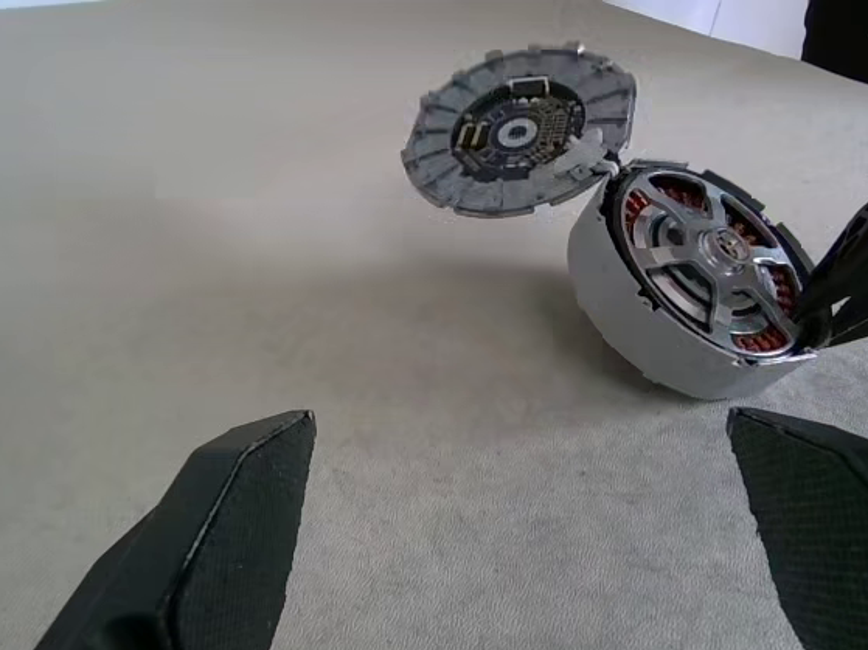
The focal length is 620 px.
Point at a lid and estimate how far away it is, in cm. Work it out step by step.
Position in the image: (527, 127)
Endpoints: (513, 53), (525, 212)
Span in the image = sqrt((525 - 513)^2 + (212 - 53)^2) = 159 px
Real span ≈ 5.4 cm
Depth = focal length * real span / span in the image = 620 * 5.4 / 159 = 21.1 cm
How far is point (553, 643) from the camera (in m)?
0.153
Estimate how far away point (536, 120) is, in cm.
21.6
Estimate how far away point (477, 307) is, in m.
0.243
